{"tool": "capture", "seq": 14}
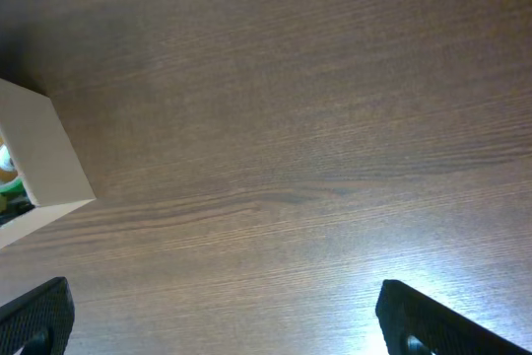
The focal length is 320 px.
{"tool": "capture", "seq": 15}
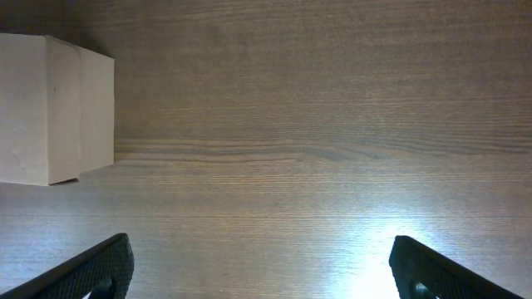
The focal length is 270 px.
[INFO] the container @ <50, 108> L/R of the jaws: left
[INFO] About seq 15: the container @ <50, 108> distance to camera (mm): 246
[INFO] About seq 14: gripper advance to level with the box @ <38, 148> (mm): 226
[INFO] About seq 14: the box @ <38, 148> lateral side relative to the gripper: left
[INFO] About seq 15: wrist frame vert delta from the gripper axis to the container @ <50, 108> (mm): up: 3
